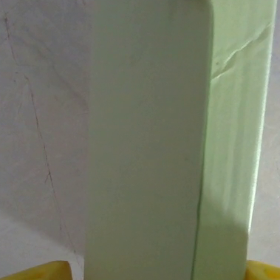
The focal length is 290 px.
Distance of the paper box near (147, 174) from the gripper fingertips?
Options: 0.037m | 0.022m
0.037m
